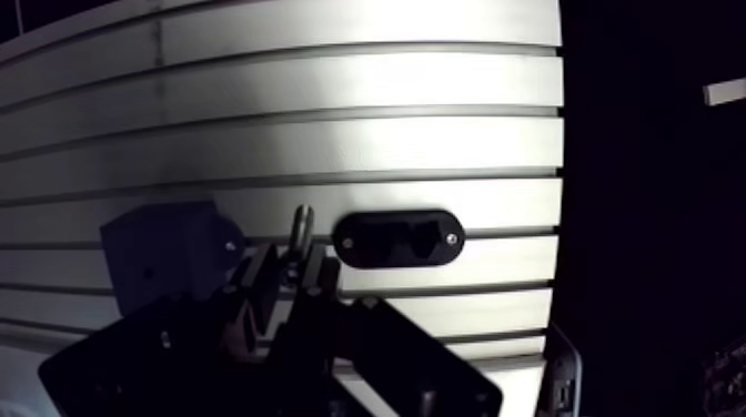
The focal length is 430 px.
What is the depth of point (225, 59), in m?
0.313
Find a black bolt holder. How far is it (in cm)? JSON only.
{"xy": [397, 238], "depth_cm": 31.7}
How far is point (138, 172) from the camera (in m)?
0.331
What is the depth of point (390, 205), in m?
0.336
